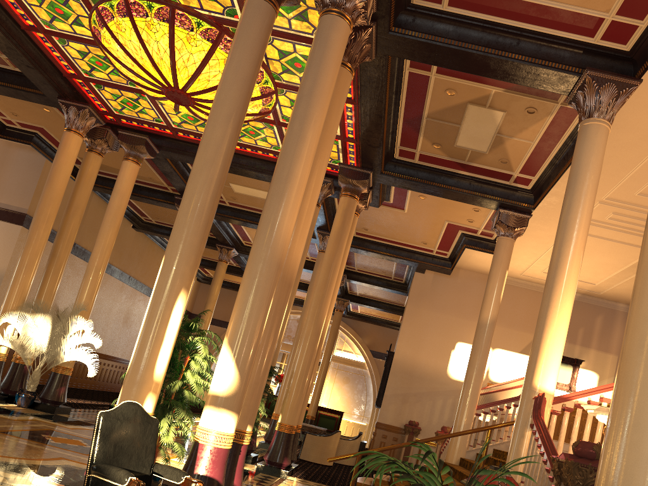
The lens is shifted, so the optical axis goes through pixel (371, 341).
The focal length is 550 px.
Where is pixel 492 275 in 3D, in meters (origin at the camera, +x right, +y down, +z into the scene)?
(2.40, -1.27, 10.66)

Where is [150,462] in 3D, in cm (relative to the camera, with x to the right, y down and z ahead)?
(-155, 88, 397)

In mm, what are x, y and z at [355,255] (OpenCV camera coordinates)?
(-395, -2690, 17271)

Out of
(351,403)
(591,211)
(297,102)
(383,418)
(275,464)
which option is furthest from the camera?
(351,403)

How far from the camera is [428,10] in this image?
652 cm

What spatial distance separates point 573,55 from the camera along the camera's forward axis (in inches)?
258

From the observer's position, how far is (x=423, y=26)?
6616mm

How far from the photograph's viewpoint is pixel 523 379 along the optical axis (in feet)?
37.5

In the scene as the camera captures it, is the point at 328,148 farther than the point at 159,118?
No

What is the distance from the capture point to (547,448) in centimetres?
519

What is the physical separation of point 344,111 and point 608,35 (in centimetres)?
428

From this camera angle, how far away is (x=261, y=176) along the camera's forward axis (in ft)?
39.6

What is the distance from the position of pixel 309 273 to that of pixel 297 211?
51.6 feet

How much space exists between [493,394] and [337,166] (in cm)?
689

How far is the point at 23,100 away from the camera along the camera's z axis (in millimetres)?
11924

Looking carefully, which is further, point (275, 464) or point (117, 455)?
point (275, 464)

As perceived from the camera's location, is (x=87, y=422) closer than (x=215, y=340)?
Yes

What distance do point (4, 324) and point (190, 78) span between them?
5699mm

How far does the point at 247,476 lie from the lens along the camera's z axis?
29.2ft

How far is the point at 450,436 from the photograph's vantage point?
8.08 metres

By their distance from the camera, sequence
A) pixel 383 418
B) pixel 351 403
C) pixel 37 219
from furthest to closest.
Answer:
pixel 351 403, pixel 383 418, pixel 37 219

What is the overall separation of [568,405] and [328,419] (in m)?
18.5

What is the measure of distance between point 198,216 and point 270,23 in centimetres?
227
